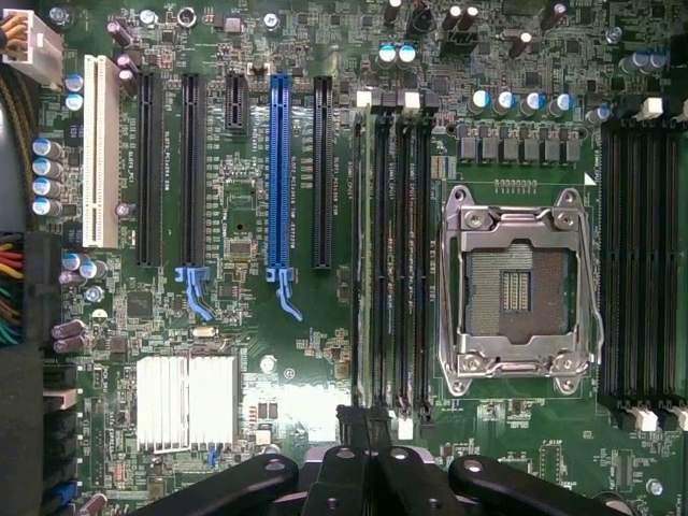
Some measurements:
1. Depth estimate for the point at column 491, row 419, please.
[A] 21.3 centimeters [B] 33.6 centimeters
A
2. Depth estimate for the point at column 272, row 467, please.
[A] 4.3 centimeters [B] 9.3 centimeters
B
3. Depth estimate for the point at column 611, row 72, please.
[A] 31.9 centimeters [B] 47.3 centimeters [C] 21.5 centimeters
C
